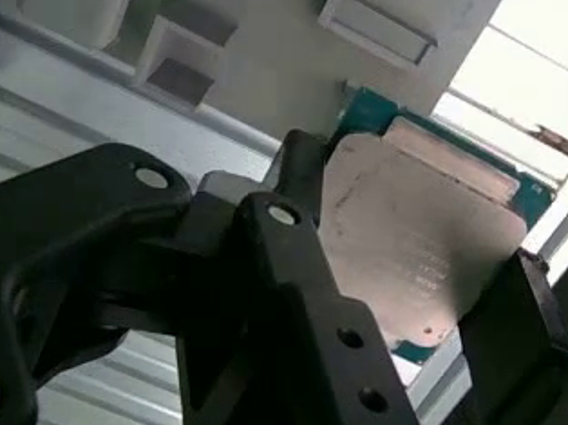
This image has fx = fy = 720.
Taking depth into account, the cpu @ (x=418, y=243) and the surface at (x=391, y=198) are 12 millimetres apart.
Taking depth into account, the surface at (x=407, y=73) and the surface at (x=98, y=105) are 169 millimetres apart.
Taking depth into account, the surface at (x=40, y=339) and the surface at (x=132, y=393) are 442 millimetres apart.
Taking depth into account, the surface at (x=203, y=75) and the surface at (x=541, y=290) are 274 millimetres apart.
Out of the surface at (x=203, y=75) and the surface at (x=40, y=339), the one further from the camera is the surface at (x=203, y=75).
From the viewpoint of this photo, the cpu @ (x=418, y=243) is 147 millimetres away.
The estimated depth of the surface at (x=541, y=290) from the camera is 138 millimetres.
